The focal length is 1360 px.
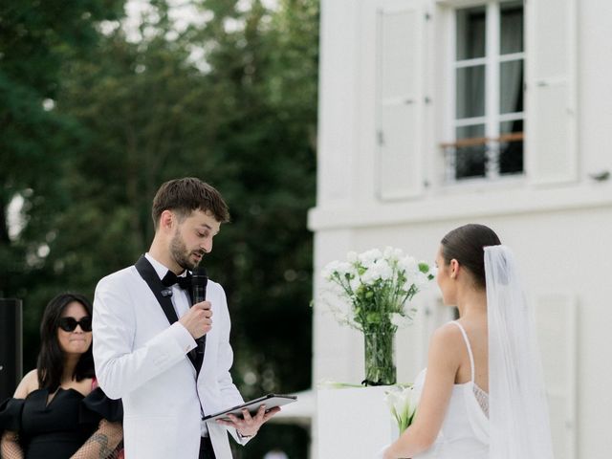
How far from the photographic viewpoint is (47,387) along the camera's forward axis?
5906 millimetres

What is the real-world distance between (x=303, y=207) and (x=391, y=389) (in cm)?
1800

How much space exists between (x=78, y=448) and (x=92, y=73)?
670 inches

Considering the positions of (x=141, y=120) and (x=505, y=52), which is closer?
(x=505, y=52)

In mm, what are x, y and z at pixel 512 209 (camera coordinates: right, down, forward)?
(1985, -189, 13086)

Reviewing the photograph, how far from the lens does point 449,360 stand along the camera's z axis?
177 inches

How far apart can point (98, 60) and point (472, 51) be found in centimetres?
868

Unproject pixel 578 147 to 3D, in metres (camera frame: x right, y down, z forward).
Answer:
(2.54, -0.76, 12.68)

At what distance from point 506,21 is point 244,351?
12.9m

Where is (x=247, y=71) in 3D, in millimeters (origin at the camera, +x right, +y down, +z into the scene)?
(-1047, -2818, 24188)

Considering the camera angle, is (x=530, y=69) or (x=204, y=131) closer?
(x=530, y=69)

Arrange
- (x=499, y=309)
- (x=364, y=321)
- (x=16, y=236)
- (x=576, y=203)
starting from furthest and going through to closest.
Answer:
(x=16, y=236), (x=576, y=203), (x=364, y=321), (x=499, y=309)

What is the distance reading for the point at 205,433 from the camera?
4.79 m

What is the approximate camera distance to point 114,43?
22.6 m

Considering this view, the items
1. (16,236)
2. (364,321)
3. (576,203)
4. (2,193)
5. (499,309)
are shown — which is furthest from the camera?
(16,236)

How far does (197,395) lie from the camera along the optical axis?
476 cm

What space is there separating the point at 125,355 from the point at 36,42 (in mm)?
8746

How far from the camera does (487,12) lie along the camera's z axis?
45.0 feet

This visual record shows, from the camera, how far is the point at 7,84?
1355cm

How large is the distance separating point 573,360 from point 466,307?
7.94 meters

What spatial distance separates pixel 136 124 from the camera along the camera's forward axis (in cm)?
2262

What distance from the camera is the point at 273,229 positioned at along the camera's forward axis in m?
23.7

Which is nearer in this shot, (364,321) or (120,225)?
(364,321)
